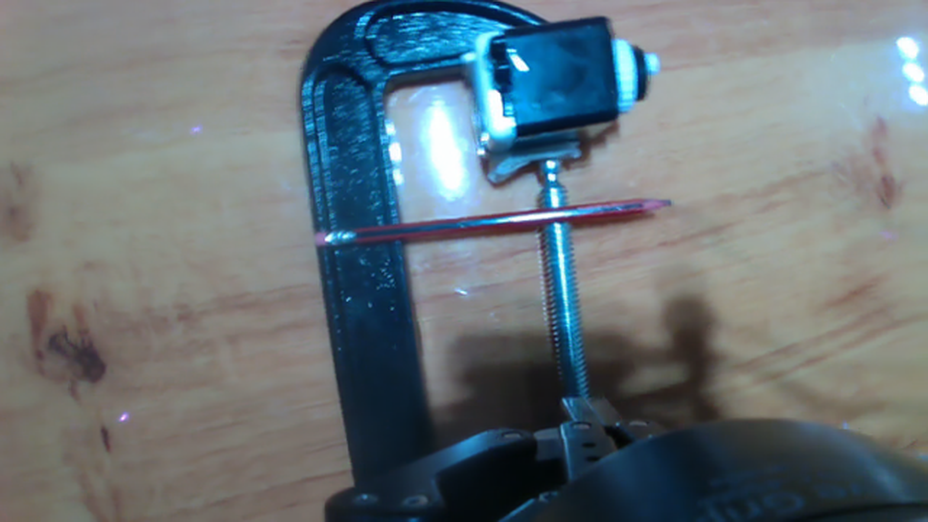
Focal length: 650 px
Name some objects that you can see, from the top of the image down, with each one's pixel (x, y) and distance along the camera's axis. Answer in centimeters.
1. black servo motor: [532, 81]; 27.0 cm
2. red pencil: [532, 219]; 33.5 cm

